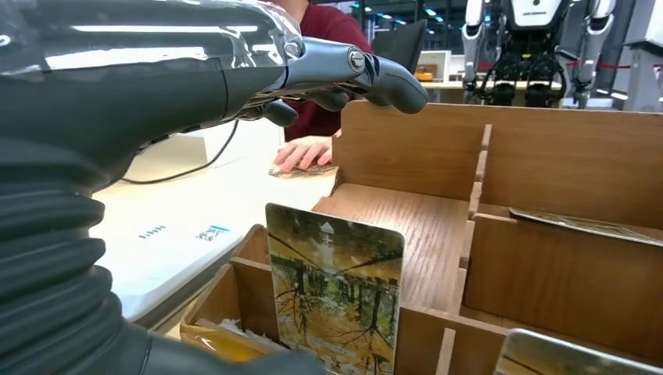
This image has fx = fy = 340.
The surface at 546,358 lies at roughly seven centimetres from the camera.
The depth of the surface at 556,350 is seven centimetres.
